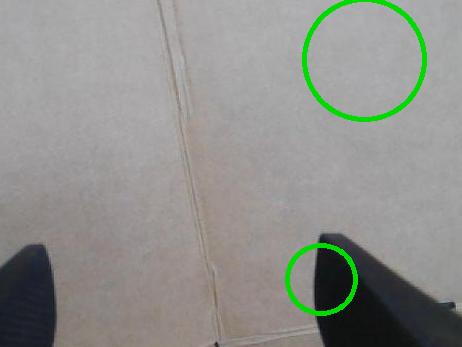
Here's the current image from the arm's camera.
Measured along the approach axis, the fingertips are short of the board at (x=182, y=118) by 0.136 metres.
